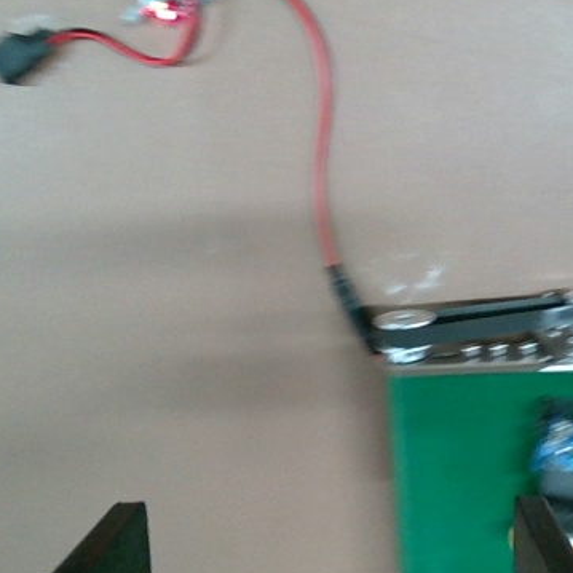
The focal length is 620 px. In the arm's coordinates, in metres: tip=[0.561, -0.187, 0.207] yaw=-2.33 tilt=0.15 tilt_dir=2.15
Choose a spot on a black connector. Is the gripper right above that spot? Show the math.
Black connector: at (11, 56)
Going straight down, the gripper lands at: (368, 299)
Offset right in the picture ≈ -0.192 m
Offset up in the picture ≈ 0.144 m
Picture right, in the arm's axes = (cos(yaw), sin(yaw)) = (cos(-2.33), sin(-2.33)) = (-0.688, -0.725)
Picture up, in the arm's axes = (-sin(yaw), cos(yaw)) = (0.725, -0.688)
Move = offset right × picture right + offset up × picture up = -0.192 × (-0.688, -0.725) + 0.144 × (0.725, -0.688) = (0.236, 0.040) m
Target = tip + move = (0.561, -0.187) + (0.236, 0.040) = (0.797, -0.147) m
Distance to move = √(0.236² + 0.040²) = 0.239 m
Lined up (within 0.02 m)? 0.239 ≥ 0.02, so no
